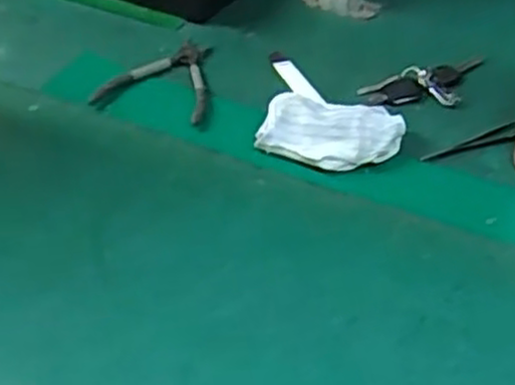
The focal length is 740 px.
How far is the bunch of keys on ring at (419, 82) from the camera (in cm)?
76.9
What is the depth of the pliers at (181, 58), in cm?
73.4
